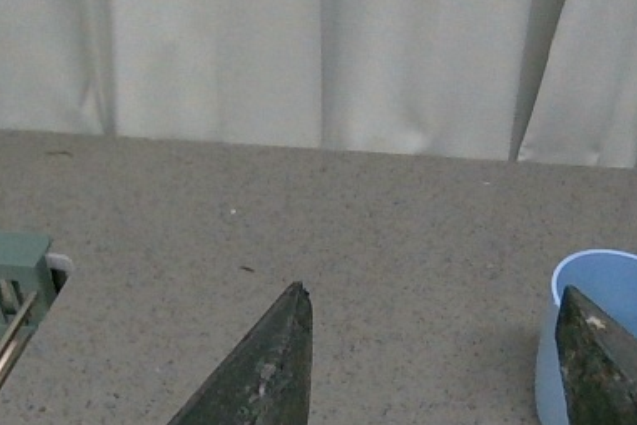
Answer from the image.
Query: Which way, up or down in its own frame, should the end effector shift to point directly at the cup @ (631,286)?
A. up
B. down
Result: B. down
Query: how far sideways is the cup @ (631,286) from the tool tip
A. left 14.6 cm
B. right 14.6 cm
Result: B. right 14.6 cm
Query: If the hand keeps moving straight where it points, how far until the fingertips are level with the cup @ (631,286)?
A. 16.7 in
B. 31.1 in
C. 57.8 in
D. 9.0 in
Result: D. 9.0 in
